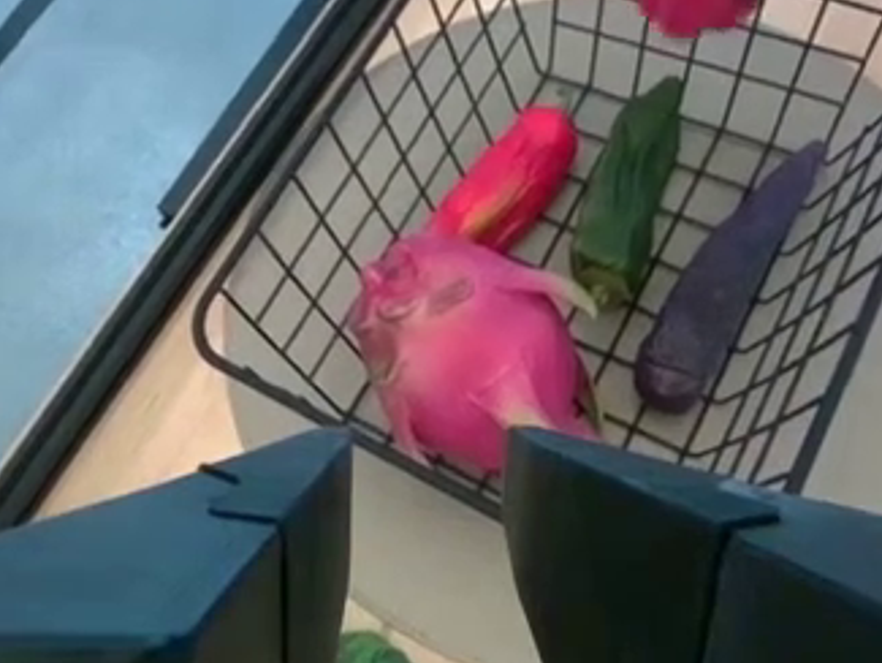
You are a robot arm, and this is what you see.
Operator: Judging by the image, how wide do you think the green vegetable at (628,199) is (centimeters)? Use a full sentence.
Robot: The width across the green vegetable at (628,199) works out to 3.7 cm.
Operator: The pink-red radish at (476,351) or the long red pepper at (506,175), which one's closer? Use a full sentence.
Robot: Comparing the long red pepper at (506,175) with the pink-red radish at (476,351), the nearer to the camera is the pink-red radish.
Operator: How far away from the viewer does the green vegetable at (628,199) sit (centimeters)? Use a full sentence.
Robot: In camera coordinates, the green vegetable at (628,199) has a depth of 42.8 cm.
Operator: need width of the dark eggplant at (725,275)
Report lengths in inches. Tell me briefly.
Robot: For the dark eggplant at (725,275), the width is 1.3 in.
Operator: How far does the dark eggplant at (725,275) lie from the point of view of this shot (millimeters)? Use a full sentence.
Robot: The camera sees the dark eggplant at (725,275) at a depth of 402 mm.
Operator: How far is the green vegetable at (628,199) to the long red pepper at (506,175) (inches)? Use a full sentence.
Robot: The straight-line distance between the green vegetable at (628,199) and the long red pepper at (506,175) is 2.4 in.
